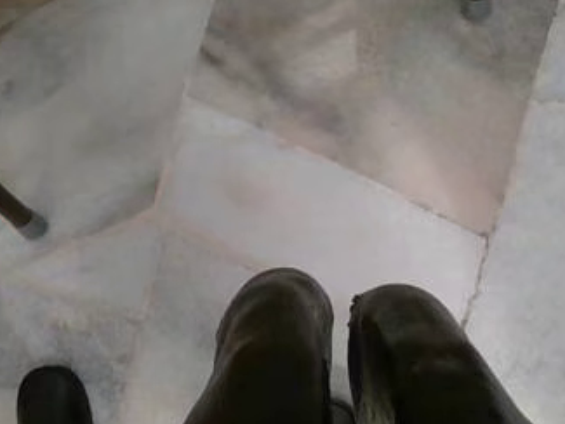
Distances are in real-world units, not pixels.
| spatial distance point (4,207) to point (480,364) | 0.611 m |
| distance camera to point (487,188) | 0.637 m |
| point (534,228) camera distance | 0.628 m |
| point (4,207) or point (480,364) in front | Point (480,364) |
